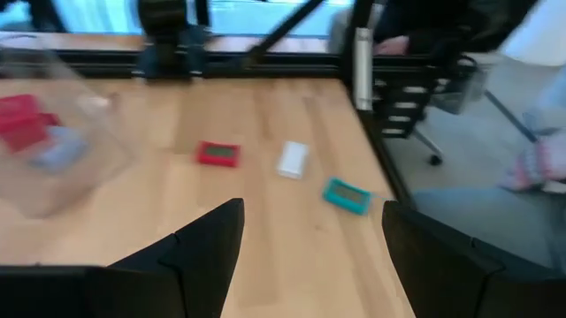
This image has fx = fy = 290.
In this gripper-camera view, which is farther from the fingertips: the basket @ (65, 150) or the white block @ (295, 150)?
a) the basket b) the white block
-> a)
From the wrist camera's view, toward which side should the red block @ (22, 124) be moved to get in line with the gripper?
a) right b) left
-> a)
